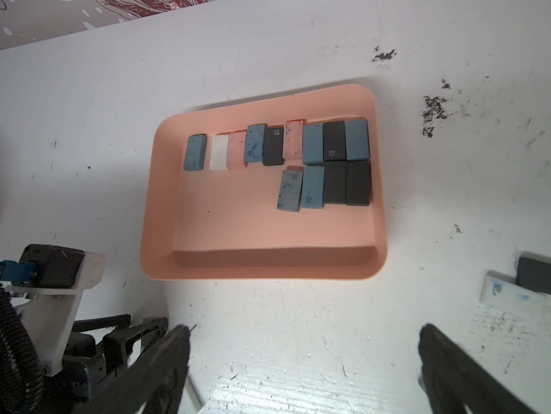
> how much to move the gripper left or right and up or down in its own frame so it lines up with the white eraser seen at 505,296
Right by 17.9 cm, down by 7.3 cm.
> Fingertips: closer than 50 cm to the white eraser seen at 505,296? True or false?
True.
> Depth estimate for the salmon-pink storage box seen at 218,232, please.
29.2 cm.
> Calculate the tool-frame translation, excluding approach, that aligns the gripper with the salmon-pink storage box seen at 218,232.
Left by 11.0 cm, down by 7.0 cm.
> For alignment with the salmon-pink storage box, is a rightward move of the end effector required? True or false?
False.
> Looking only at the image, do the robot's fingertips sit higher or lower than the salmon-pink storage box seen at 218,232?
Lower.
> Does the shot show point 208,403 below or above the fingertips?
Below.
